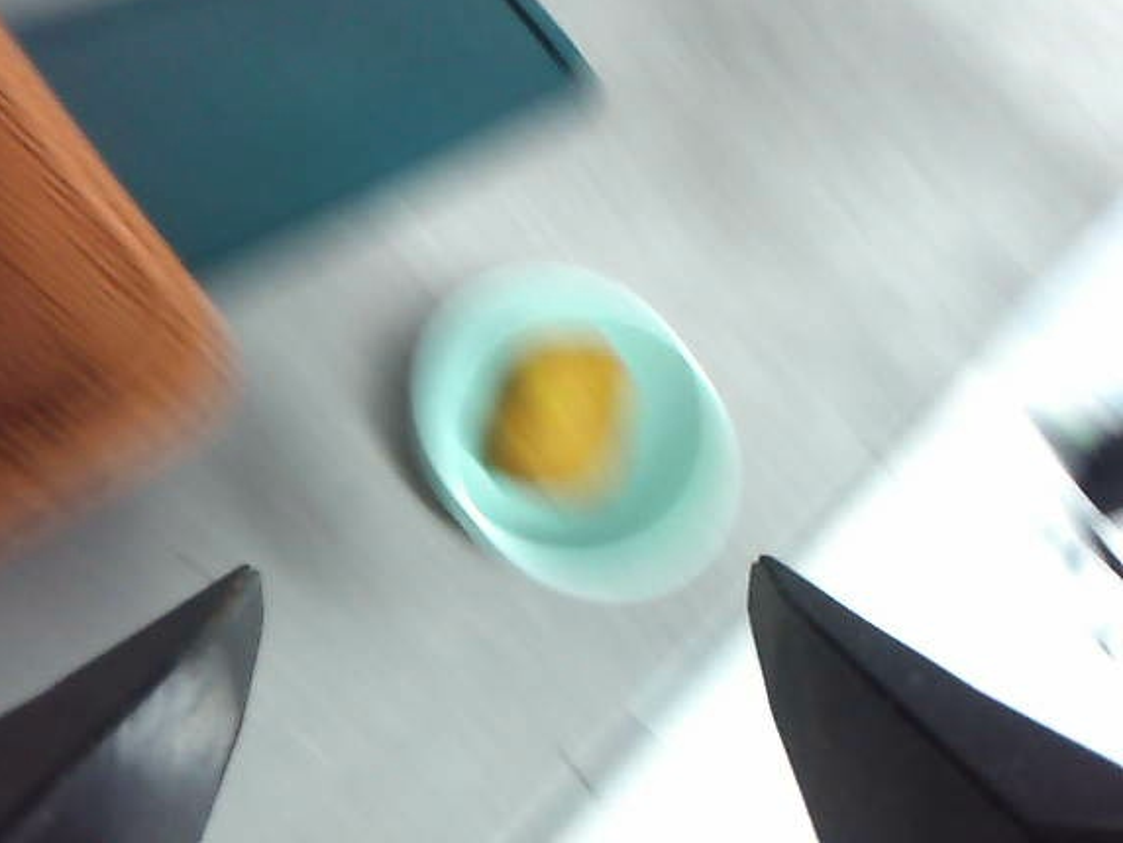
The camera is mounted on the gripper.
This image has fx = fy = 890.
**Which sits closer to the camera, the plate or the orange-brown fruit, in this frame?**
Should be the orange-brown fruit.

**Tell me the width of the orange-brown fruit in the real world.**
Roughly 5.3 cm.

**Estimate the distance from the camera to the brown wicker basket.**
Estimated at 32.3 cm.

